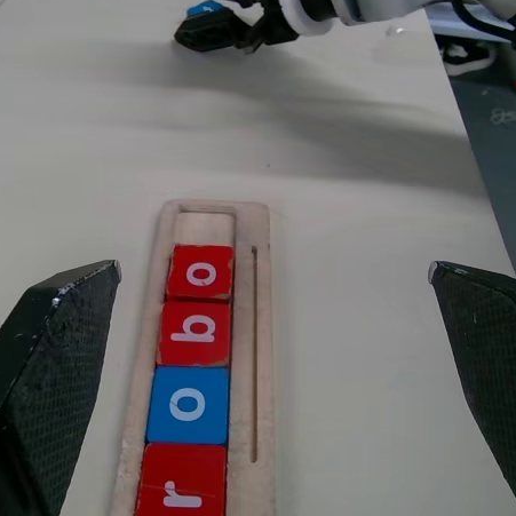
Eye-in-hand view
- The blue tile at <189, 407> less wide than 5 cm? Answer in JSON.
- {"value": true}
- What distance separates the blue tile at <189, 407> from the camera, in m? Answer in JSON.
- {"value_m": 0.177}
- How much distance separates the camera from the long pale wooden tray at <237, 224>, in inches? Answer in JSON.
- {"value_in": 9.5}
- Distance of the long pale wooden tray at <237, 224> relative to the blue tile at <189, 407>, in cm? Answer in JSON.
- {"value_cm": 10.0}
